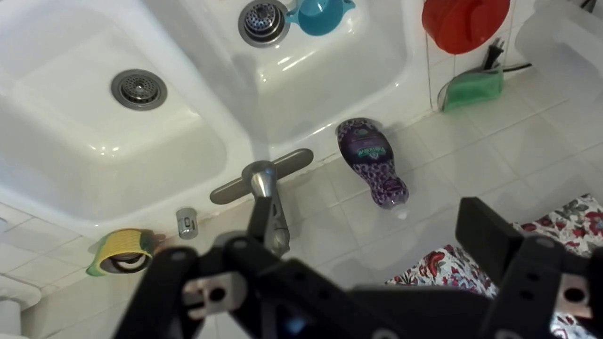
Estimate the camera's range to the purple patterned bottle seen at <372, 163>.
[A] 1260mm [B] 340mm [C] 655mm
C
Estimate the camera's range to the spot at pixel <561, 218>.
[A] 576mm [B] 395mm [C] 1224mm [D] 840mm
A
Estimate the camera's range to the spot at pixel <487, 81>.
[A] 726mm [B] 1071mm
A
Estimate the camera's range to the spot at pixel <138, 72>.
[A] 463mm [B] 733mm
B
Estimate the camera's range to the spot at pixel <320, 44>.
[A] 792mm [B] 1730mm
A
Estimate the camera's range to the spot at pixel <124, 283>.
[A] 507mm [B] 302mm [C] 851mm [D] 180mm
C
